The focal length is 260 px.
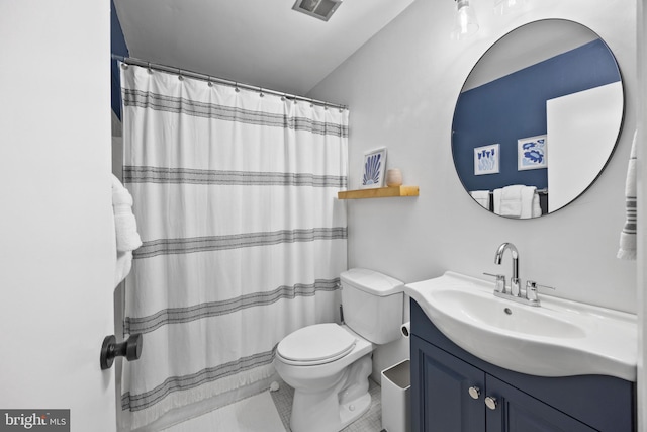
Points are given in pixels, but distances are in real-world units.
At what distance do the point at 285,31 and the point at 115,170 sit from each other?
137 centimetres

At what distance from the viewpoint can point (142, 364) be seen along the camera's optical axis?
1414mm

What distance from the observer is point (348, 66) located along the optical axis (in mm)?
2031

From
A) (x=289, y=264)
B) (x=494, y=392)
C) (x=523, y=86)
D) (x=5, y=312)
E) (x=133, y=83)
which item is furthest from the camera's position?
(x=289, y=264)

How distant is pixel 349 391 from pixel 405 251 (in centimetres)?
96

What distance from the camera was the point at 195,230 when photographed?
156cm

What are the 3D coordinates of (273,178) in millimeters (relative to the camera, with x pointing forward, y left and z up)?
(1811, 348, 260)

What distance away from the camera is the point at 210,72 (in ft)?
7.34

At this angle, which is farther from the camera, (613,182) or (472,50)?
(472,50)

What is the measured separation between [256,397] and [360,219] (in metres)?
1.42

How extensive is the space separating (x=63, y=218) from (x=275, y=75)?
2.23m

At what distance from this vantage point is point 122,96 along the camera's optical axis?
1370 millimetres

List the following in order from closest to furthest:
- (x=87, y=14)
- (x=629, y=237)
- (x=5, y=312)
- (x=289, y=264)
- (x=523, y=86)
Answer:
(x=5, y=312) → (x=87, y=14) → (x=629, y=237) → (x=523, y=86) → (x=289, y=264)

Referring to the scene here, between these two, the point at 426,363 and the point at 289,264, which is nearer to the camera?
the point at 426,363

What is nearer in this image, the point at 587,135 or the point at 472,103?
the point at 587,135

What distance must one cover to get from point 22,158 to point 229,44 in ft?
6.41

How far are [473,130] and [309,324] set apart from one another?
5.33ft

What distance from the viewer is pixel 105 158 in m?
0.62

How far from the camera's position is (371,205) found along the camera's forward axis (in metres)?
1.86

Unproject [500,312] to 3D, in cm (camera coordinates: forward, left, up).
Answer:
(103, -70, -38)

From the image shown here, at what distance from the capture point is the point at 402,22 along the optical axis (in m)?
1.57

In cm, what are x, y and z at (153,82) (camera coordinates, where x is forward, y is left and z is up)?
(144, 94, 74)

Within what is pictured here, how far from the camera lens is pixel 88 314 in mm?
494
